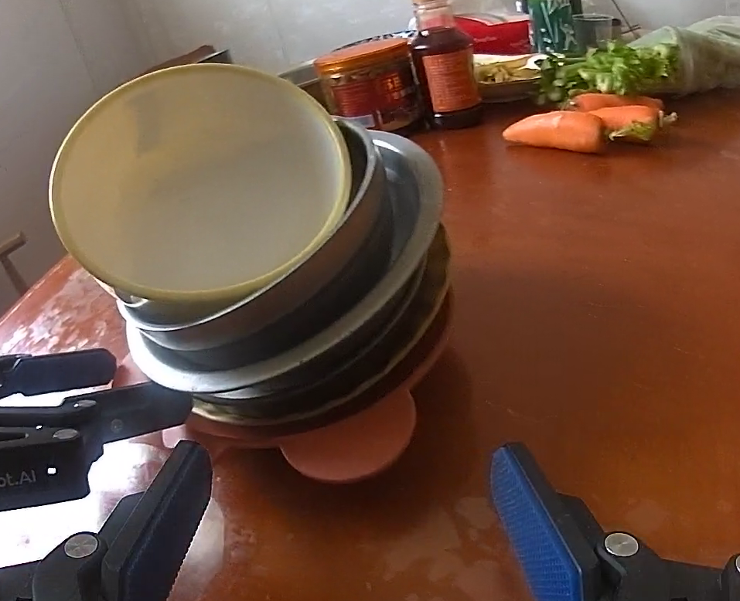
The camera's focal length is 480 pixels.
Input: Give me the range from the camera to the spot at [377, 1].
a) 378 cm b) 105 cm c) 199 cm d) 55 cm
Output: b
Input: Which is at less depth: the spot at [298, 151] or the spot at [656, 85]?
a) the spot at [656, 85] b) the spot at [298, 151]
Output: b
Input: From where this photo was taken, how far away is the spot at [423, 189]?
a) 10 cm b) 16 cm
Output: b
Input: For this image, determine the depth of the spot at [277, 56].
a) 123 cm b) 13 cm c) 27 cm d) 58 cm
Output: a
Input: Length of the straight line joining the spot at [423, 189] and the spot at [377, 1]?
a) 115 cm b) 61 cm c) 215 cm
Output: a
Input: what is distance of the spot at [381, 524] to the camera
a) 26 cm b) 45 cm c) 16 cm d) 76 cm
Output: c
